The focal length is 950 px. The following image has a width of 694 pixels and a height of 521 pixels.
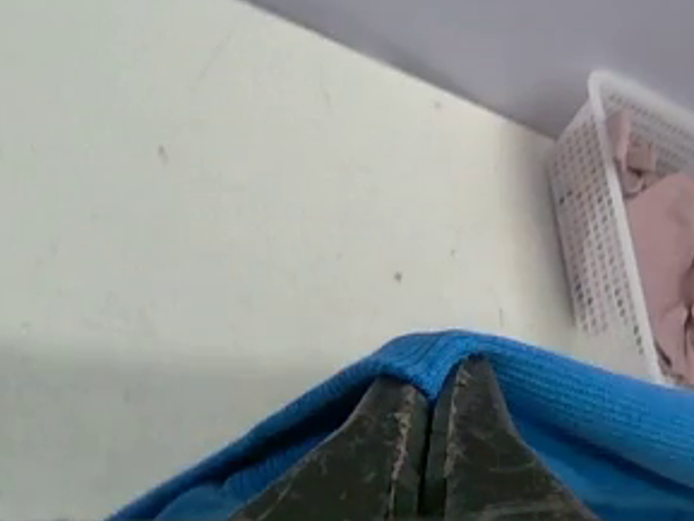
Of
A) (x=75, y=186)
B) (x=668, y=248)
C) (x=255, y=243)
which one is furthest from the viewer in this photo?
(x=668, y=248)

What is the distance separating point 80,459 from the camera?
0.548 meters

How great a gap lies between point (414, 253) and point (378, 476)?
68.7 cm

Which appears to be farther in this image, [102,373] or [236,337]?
[236,337]

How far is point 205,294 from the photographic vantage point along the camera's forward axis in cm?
64.3

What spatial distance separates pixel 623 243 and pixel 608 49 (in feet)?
0.664

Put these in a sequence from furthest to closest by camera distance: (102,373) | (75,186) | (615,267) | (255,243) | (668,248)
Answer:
1. (668,248)
2. (615,267)
3. (255,243)
4. (75,186)
5. (102,373)

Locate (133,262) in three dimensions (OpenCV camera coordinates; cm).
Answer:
(-13.3, 0.2, 62.1)

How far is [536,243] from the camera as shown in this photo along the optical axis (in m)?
0.880

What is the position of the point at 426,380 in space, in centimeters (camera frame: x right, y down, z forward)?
(1.1, 1.6, 12.7)

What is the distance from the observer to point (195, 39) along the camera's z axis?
28.90 inches

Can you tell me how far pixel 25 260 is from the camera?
1.907ft

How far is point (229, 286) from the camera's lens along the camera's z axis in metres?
0.657

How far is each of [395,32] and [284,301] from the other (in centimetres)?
29.6

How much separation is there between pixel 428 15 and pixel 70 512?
19.92 inches

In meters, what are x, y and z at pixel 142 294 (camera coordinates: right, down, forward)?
(-0.126, 0.021, 0.616)

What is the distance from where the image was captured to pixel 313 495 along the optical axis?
0.089m

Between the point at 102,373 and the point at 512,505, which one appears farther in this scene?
the point at 102,373

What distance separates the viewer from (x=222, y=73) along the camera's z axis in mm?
736

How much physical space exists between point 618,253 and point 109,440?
45.4 cm

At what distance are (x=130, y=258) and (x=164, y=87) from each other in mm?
143

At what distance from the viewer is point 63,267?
59.4cm
